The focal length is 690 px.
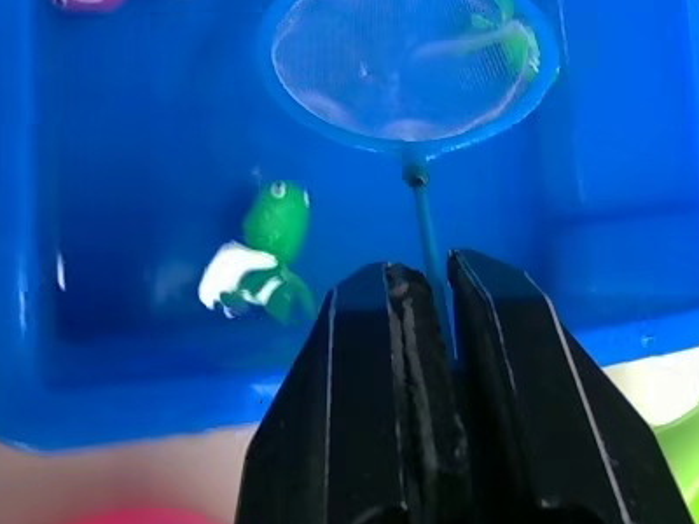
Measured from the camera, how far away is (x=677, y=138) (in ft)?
0.677

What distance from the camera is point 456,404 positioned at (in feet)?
0.231

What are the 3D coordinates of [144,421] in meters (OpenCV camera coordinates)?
(-0.042, 0.032, 0.143)

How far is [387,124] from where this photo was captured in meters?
0.171

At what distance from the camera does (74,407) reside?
14.1 centimetres

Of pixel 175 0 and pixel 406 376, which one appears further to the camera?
pixel 175 0

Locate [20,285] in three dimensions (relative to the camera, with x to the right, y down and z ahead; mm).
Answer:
(-65, 4, 137)

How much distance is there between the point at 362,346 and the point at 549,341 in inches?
0.75

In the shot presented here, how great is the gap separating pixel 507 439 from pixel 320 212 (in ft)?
0.486

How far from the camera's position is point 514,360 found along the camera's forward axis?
6.7cm

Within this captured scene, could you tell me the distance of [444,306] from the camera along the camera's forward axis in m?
0.088

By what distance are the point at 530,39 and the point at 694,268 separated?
0.091 meters

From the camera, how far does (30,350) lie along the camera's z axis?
0.456 ft

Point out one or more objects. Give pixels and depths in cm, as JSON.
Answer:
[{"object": "green fish", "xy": [518, 49], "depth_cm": 17.4}]

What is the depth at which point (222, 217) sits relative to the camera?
0.646 ft

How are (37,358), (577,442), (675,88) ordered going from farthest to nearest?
(675,88)
(37,358)
(577,442)

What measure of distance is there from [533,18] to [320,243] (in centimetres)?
8.7

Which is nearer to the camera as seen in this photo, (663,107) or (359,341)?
(359,341)
